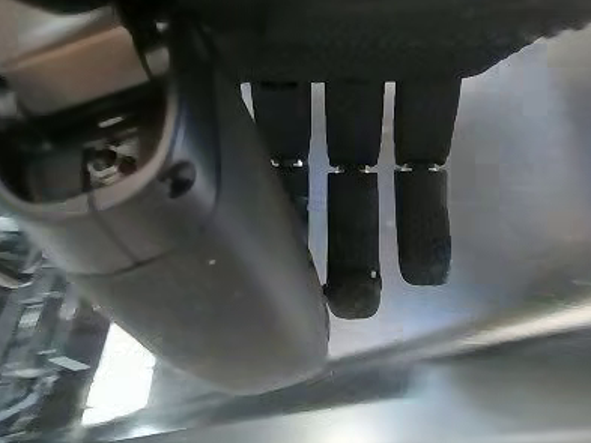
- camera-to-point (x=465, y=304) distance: 154 mm
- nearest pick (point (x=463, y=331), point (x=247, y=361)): point (x=247, y=361)
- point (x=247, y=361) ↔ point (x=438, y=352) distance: 94 mm
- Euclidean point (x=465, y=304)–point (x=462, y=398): 31 mm
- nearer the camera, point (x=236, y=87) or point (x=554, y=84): point (x=236, y=87)
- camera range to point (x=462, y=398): 145 mm
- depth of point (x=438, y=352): 149 mm
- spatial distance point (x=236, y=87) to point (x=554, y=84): 144 mm
